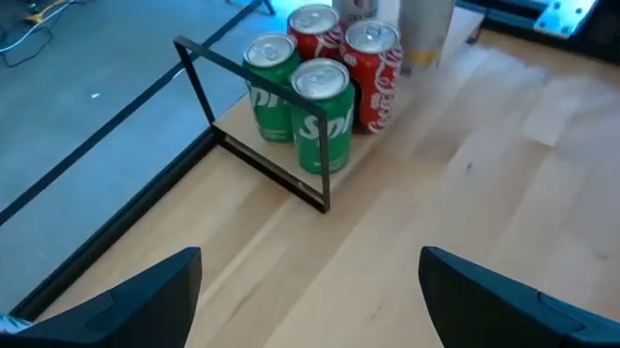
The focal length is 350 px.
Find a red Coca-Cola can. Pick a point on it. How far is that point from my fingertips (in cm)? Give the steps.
Where the fingertips would meet: pixel (306, 261), depth ≈ 11.0 cm
Red Coca-Cola can: pixel (316, 28), depth ≈ 37.4 cm
Ahead = object depth - fingertip depth = 37.4 - 11.0 = 26.4 cm
Right of the fingertips ≈ 3.5 cm
Down from the fingertips ≈ -20.1 cm
Distance = √(ahead² + right² + down²) = √(26.4² + 3.5² + (-20.1)²) = 33.4 cm
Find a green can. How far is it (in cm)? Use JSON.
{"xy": [272, 58], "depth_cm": 36.0}
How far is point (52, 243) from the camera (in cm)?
147.9
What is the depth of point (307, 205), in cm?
45.8
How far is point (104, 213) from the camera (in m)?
1.518
